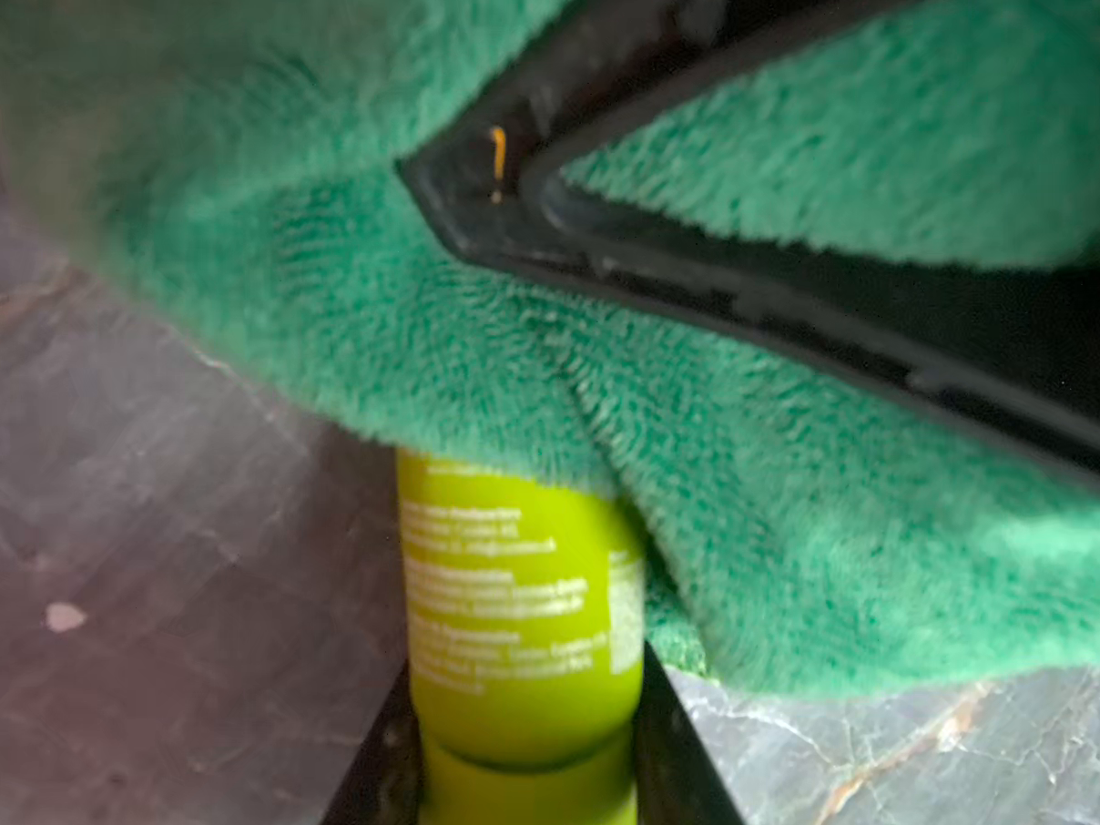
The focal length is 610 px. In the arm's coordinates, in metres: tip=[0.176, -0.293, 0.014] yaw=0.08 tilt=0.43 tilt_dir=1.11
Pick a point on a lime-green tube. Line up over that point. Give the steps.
Lime-green tube: pixel (525, 556)
Spot straight below the gripper: (530, 673)
Gap right in the picture ≈ -0.005 m
Gap up in the picture ≈ 0.027 m
Picture right, in the arm's axes = (cos(yaw), sin(yaw)) = (cos(0.08), sin(0.08)) = (0.997, 0.080)
Picture up, in the arm's axes = (-sin(yaw), cos(yaw)) = (-0.080, 0.997)
Move = gap right × picture right + gap up × picture up = -0.005 × (0.997, 0.080) + 0.027 × (-0.080, 0.997) = (-0.007, 0.027) m
Target = tip + move = (0.176, -0.293) + (-0.007, 0.027) = (0.169, -0.266) m
Distance to move = √((-0.007)² + 0.027²) = 0.028 m
Already lined up (within 0.02 m)? 0.028 ≥ 0.02, so no
